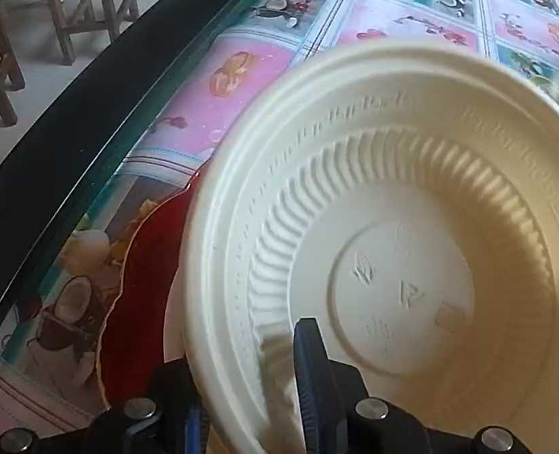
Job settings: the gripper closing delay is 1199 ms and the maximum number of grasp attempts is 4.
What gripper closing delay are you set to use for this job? The gripper closing delay is set to 1199 ms.
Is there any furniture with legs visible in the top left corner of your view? Yes, wooden furniture legs can be seen in the top left corner.
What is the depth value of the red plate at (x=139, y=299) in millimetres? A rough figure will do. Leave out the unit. 145
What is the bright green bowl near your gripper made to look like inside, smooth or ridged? The bowl is cream or off-white rather than bright green, and its inner wall is ridged.
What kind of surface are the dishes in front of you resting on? They are on a table covered with a colourful, patterned tablecloth.
